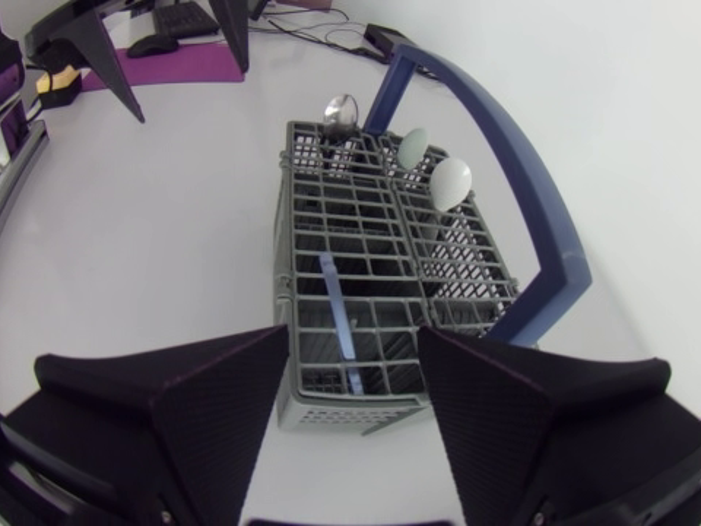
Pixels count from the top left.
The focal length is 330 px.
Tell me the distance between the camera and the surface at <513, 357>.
around 0.070 m

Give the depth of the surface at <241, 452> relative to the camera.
around 0.076 m

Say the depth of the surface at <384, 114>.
around 0.250 m

